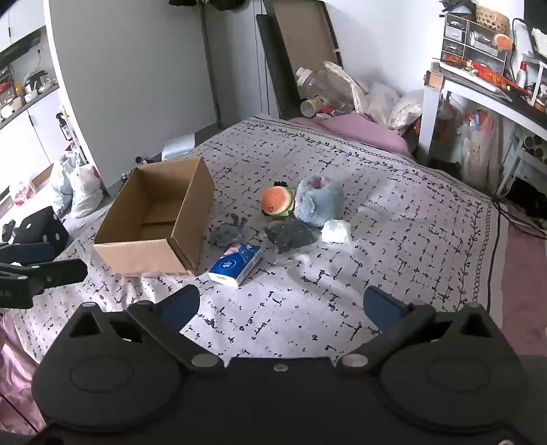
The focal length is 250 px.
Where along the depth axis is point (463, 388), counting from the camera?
1.5 inches
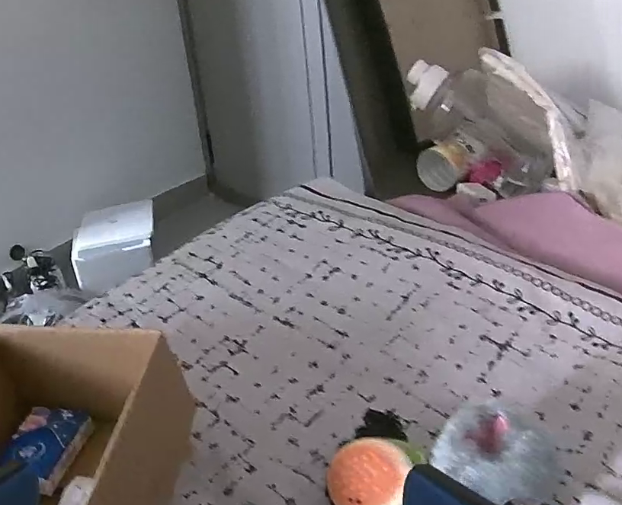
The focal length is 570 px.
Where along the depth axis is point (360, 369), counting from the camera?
17.7 inches
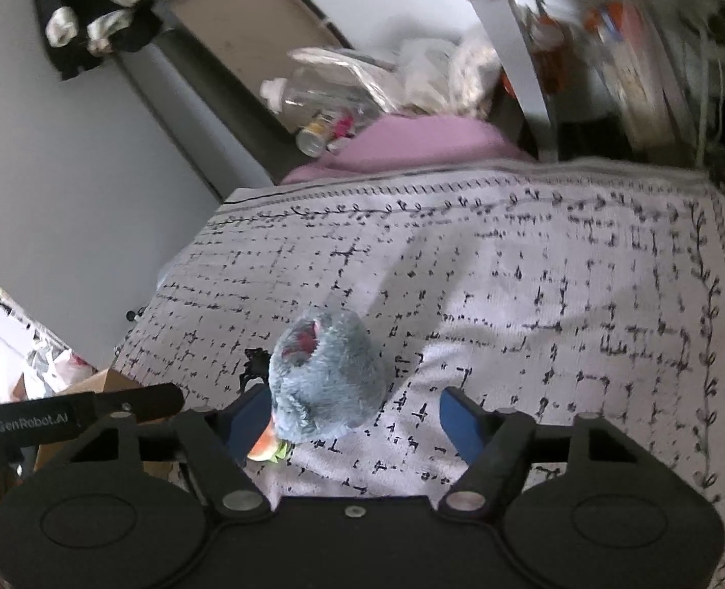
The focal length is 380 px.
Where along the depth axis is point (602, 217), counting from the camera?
11.1 inches
